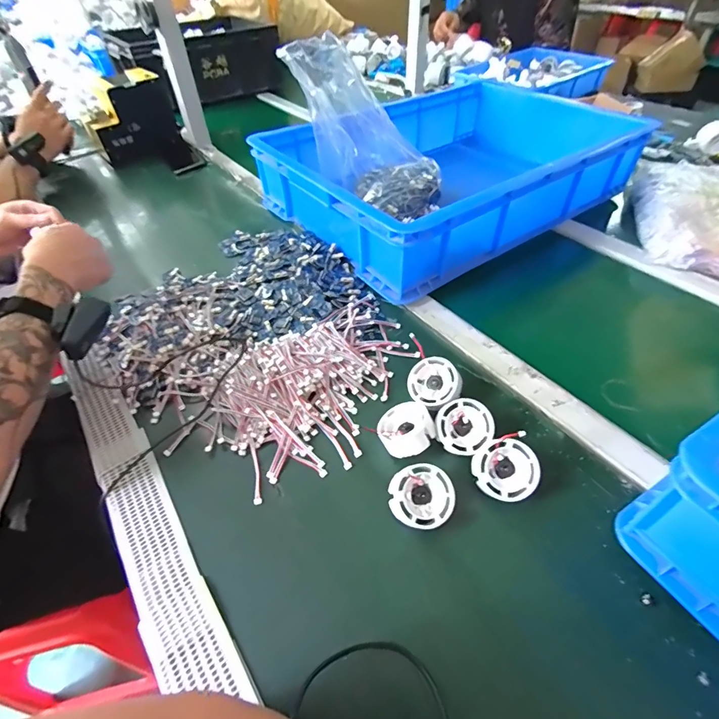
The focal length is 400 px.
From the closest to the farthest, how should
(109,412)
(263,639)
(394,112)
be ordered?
(263,639) → (109,412) → (394,112)

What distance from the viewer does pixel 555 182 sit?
614mm

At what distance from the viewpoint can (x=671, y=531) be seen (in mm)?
296

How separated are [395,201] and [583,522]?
1.614ft

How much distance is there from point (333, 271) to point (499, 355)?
26.5cm

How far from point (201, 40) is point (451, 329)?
1.287 m

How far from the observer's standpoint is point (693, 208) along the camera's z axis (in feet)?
2.020

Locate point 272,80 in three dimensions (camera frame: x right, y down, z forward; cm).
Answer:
(-28.6, -92.2, 132.8)

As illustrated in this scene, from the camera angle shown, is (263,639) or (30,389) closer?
(263,639)

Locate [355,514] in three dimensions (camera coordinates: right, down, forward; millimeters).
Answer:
(-4, 146, 379)

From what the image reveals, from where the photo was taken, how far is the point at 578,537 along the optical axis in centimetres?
35.1

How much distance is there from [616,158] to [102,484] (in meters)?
0.888

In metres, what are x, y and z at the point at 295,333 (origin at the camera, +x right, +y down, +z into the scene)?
(-0.083, -0.033, 0.519)

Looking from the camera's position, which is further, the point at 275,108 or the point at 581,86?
the point at 275,108

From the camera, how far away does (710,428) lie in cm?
26.8

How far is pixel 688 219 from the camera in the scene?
0.606 metres

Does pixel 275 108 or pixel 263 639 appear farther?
pixel 275 108

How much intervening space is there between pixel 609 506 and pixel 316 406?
11.78 inches

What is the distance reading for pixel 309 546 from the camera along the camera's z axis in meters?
0.366

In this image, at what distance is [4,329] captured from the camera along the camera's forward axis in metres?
0.400

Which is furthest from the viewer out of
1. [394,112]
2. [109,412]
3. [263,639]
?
[394,112]

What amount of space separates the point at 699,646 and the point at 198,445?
46.7cm

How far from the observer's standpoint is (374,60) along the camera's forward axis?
1.515m
